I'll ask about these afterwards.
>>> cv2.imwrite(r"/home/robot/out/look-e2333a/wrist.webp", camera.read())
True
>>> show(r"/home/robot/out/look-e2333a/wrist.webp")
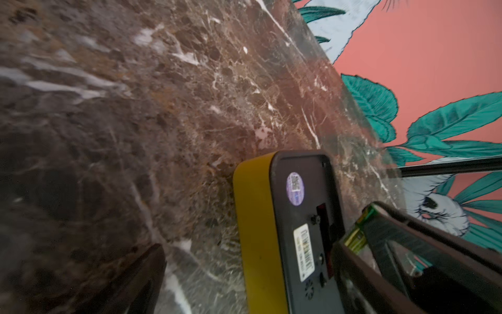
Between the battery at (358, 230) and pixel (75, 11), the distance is two hundred fourteen millimetres.
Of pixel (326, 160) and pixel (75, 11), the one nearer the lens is pixel (75, 11).
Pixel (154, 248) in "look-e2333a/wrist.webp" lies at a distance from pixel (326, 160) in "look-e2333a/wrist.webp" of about one hundred fifty-four millimetres.
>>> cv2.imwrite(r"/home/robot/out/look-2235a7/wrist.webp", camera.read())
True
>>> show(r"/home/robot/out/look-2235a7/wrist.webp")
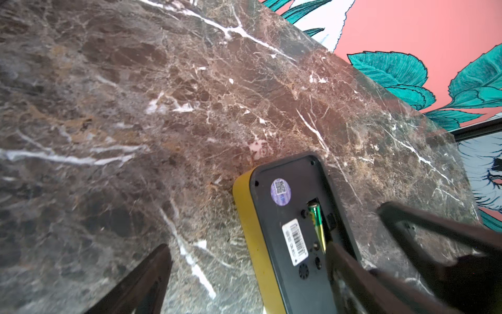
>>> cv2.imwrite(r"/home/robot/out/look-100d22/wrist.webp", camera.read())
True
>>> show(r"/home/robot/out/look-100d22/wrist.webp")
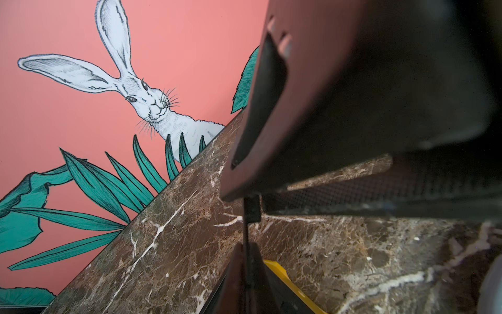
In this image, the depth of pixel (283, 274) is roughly two hundred four millimetres.
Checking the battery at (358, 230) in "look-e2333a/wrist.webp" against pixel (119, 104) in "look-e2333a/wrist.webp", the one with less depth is pixel (119, 104) in "look-e2333a/wrist.webp".
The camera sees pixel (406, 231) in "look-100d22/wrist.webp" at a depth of one hundred seventy-four millimetres.
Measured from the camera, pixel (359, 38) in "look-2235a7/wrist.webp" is three hundred seventy-two millimetres away.
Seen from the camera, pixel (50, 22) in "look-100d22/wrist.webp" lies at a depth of two hundred forty-eight millimetres.
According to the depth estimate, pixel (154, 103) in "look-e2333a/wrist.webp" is one hundred thirteen millimetres from the camera.
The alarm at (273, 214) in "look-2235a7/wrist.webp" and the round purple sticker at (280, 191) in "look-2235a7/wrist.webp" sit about twenty-two millimetres from each other.
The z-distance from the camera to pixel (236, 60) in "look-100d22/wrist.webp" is four hundred millimetres.
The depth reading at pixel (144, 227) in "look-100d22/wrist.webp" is three hundred seventy-three millimetres.
